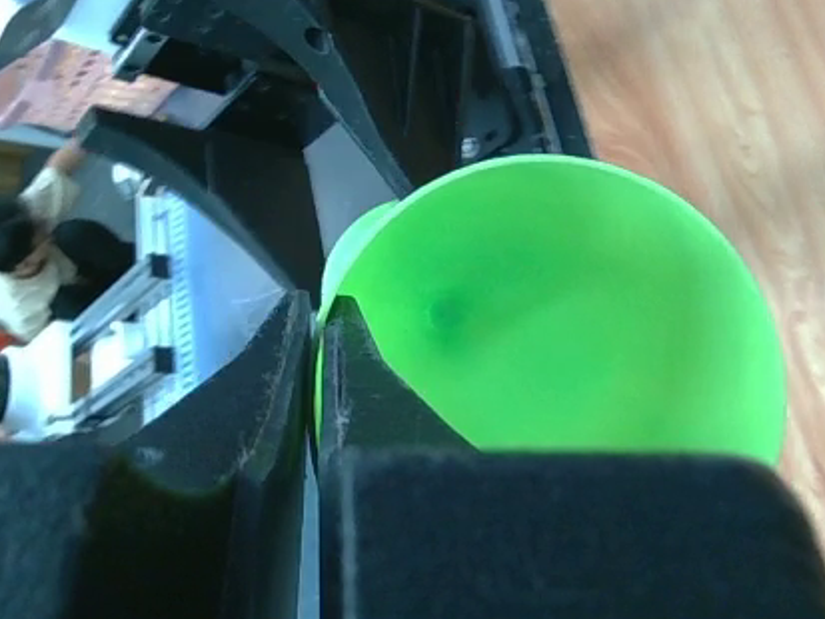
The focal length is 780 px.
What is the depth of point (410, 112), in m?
0.259
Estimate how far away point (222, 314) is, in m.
0.769
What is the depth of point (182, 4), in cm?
25.5
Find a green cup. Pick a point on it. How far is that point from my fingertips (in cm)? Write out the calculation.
Where the fingertips would meet: at (319, 314), depth ≈ 14.9 cm
Green cup: at (552, 298), depth ≈ 17.4 cm
Ahead = object depth - fingertip depth = 17.4 - 14.9 = 2.5 cm
Right of the fingertips ≈ 5.1 cm
Down from the fingertips ≈ 0.0 cm
Distance = √(ahead² + right² + down²) = √(2.5² + 5.1² + 0.0²) = 5.7 cm
